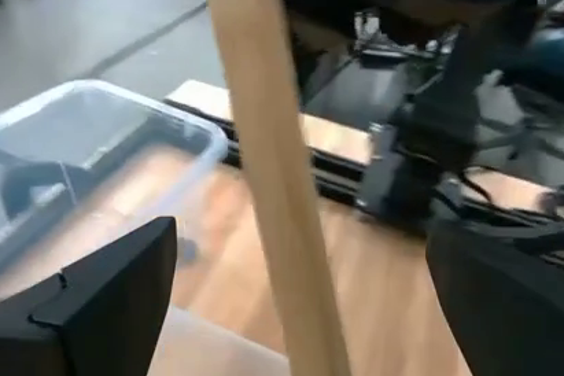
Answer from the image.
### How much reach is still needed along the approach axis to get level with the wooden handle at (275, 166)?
Roughly 0.8 cm.

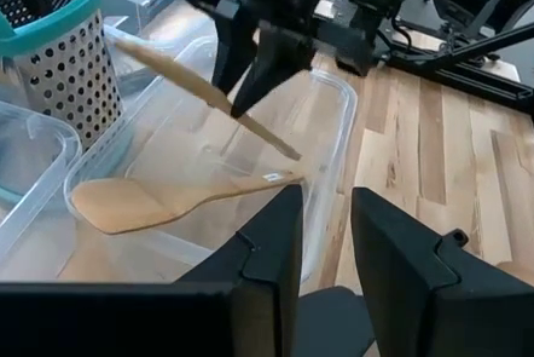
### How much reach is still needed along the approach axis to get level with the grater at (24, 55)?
Roughly 20.8 cm.

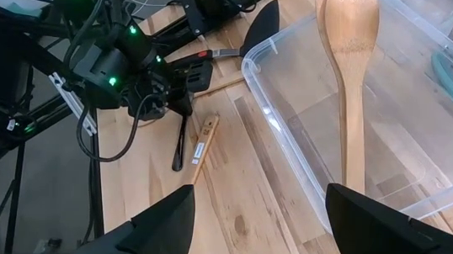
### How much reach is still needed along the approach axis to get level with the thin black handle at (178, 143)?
Roughly 39.1 cm.

